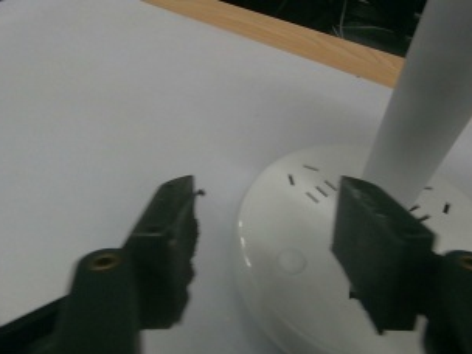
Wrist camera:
Prompt: Suppose a lens blur is added that grows stronger with distance from the camera. Which of the small round button located at (289,260) or the white stem located at (440,86) would be less blurred?
Response: The white stem.

Prompt: Were both items moved onto the same ray from the camera without changing their distances, which would be the occluder, the small round button located at (289,260) or the white stem located at (440,86)?
Response: The white stem.

Prompt: Taking x to grow rightward, would the offset dx = x_centre - x_object for the white stem located at (440,86) be positive or negative?
Response: Negative.

Prompt: Suppose a gust pushed the white stem located at (440,86) leftward in the camera's view. Would that bring it nearer to the small round button located at (289,260) side to side?
Response: Yes.

